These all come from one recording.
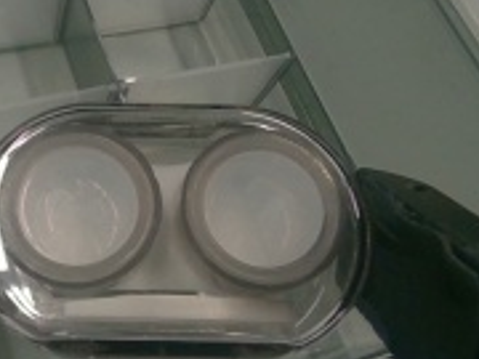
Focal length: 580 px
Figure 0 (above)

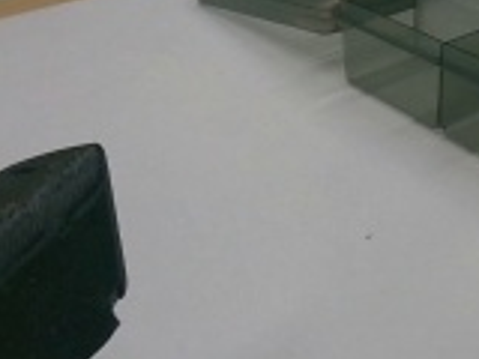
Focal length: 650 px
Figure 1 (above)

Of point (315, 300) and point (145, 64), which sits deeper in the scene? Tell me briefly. Probably point (145, 64).
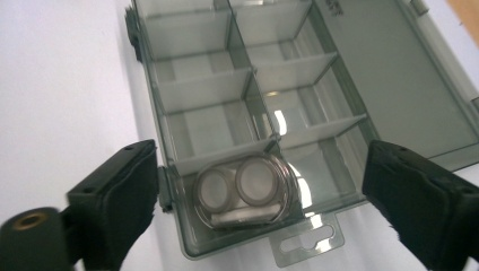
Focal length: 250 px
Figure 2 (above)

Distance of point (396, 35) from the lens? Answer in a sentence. It's roughly 23.4 cm from the lens.
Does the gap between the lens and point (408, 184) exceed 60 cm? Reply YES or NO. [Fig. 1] NO
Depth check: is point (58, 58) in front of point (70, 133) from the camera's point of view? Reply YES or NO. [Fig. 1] NO
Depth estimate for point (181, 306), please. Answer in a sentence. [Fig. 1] It's about 20.0 cm away.
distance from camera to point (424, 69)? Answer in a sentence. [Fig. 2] The camera is 22.5 cm from point (424, 69).
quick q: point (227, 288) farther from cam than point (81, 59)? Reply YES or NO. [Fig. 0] NO
